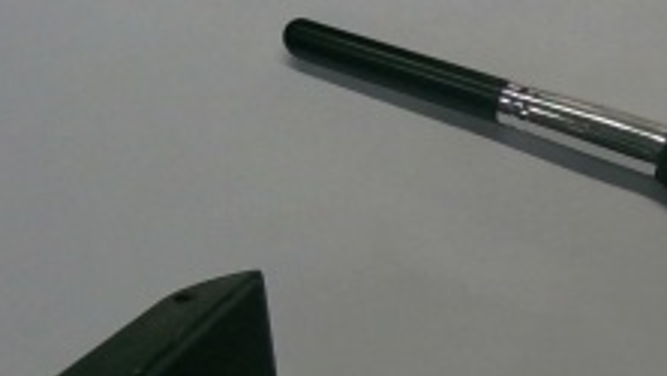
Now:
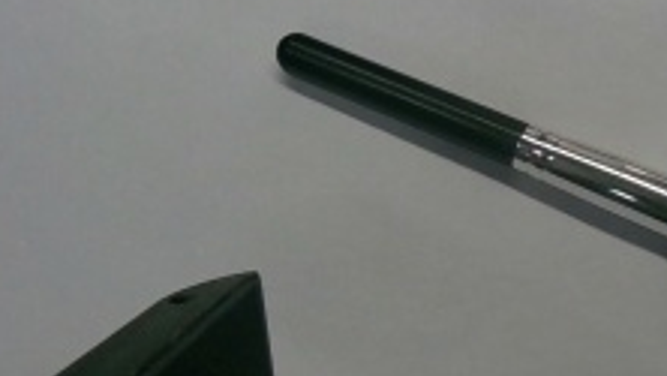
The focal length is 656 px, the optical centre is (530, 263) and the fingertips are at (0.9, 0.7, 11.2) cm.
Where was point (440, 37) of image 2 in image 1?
[432, 17]
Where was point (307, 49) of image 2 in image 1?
[313, 32]
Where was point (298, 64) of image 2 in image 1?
[305, 46]
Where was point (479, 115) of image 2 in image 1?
[466, 76]
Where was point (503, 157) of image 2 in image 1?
[489, 114]
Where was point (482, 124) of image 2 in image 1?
[469, 84]
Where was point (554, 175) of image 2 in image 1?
[536, 125]
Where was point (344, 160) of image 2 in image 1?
[346, 129]
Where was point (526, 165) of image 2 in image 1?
[510, 118]
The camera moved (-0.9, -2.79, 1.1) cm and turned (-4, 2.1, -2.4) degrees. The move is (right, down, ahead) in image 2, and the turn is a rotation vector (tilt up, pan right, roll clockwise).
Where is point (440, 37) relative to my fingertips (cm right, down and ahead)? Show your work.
In image 1: (432, 17)
Lens distortion: small
Without the rotation = (432, 17) rotated by (4, -2.1, 2.4) degrees = (416, -43)
Parallax in y = -43 - 37 = -80 px
Pixels from centre = -43 - 263 = -306 px
Depth = (focal length * move down - pixels from centre * move ahead) / parallax = (656 * (-2.79) - (-306) * 1.1) / (-80) = (-1830.24 - (-336.6)) / (-80) = -1493.64 / (-80) = 18.7 cm
Right of the camera = (x - centre x) * depth / focal length = (440 - 530) * 18.7 / 656 = -2.6 cm
Down from the camera = (y - centre y) * depth / focal length = (37 - 263) * 18.7 / 656 = -6.4 cm
From the fingertips = (right, down, depth) - fingertips = (-2.6, -6.4, 18.7) - (0.9, 0.7, 11.2) = (-3.5, -7.1, 7.5) cm
Between the fingers? no
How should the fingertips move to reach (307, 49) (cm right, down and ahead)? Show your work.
In image 1: (313, 32)
Lens distortion: small
Without the rotation = (313, 32) rotated by (4, -2.1, 2.4) degrees = (291, -34)
Parallax in y = -34 - 49 = -83 px
Pixels from centre = -34 - 263 = -297 px
Depth = (focal length * move down - pixels from centre * move ahead) / parallax = (656 * (-2.79) - (-297) * 1.1) / (-83) = (-1830.24 - (-326.7)) / (-83) = -1503.54 / (-83) = 18.1 cm
Right of the camera = (x - centre x) * depth / focal length = (307 - 530) * 18.1 / 656 = -6.2 cm
Down from the camera = (y - centre y) * depth / focal length = (49 - 263) * 18.1 / 656 = -5.9 cm
From the fingertips = (right, down, depth) - fingertips = (-6.2, -5.9, 18.1) - (0.9, 0.7, 11.2) = (-7.1, -6.6, 6.9) cm
Between the fingers? no
